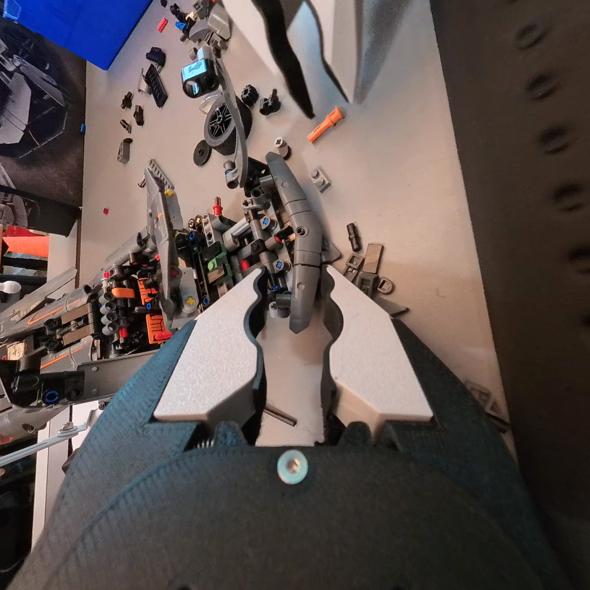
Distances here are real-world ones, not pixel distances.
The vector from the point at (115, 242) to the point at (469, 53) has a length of 38.1 centimeters.
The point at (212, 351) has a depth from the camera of 8.0 centimeters.
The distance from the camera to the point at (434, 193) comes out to 12.3 centimeters.
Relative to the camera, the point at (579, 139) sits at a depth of 8.3 centimeters.
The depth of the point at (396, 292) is 13.0 centimeters.
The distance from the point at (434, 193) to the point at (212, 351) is 12.6 centimeters.
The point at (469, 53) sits 10.6 centimeters from the camera.
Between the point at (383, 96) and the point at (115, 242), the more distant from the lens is the point at (115, 242).
